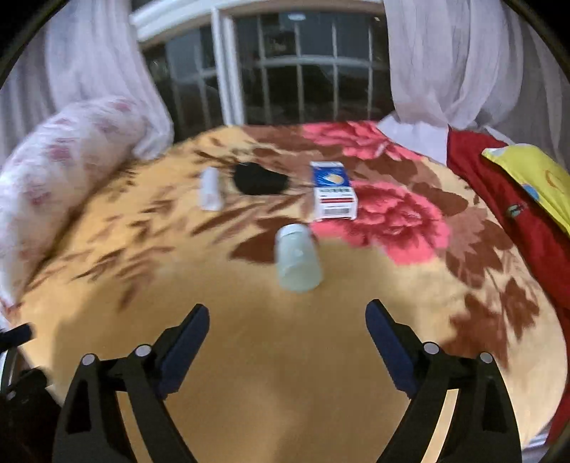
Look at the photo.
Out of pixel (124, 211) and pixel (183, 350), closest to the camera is pixel (183, 350).
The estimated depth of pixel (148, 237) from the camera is 28 centimetres.
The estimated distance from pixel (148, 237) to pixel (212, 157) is 26 centimetres.
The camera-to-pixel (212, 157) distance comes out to 45 centimetres.
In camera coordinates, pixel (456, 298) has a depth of 17 centimetres.
